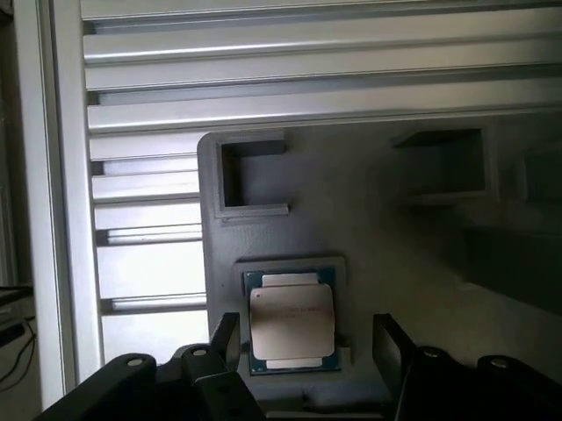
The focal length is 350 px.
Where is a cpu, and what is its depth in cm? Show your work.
Pixel: (290, 321)
Edges: (292, 262), (298, 372)
Apparent size = sqrt((298 - 292)**2 + (372 - 262)**2) = 110 px
Physical size ~ 5.7 cm
Distance from the camera = focal length * physical size / apparent size = 350 * 5.7 / 110 = 18.1 cm
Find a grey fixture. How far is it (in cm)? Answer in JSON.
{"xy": [370, 251], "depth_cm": 18.9}
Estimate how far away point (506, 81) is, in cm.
19.4
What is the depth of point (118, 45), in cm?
19.4
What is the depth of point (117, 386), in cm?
8.3
